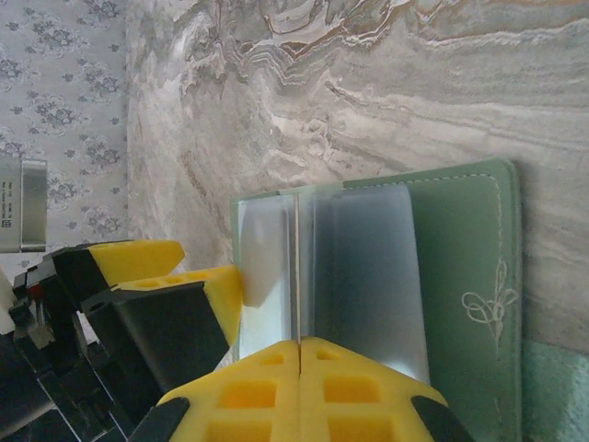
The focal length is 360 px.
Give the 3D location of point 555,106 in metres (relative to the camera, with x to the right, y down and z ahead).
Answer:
(0.054, -0.024, 0.075)

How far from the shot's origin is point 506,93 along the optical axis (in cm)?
8.3

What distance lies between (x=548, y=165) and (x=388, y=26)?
0.215 feet

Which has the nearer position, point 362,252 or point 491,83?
point 491,83

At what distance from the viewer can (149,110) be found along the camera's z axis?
0.41 metres

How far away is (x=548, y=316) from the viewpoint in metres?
0.08

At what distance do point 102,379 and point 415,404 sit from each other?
131mm

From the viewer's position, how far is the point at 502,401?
8.4 centimetres

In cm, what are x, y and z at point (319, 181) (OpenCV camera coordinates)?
(1.0, -1.6, 14.4)

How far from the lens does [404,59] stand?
10.7cm

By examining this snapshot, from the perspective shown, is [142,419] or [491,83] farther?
[142,419]

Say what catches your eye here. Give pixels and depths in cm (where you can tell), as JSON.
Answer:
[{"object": "thin card", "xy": [297, 267]}, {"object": "soft green stitched holder", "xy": [460, 249], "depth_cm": 9.1}]

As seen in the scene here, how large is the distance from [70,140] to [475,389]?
645 mm

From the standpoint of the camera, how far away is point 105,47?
0.57m

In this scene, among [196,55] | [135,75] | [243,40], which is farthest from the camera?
[135,75]

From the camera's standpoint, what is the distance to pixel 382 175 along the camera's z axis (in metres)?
0.12

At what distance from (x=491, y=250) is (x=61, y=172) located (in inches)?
25.23

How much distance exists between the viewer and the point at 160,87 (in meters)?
0.36
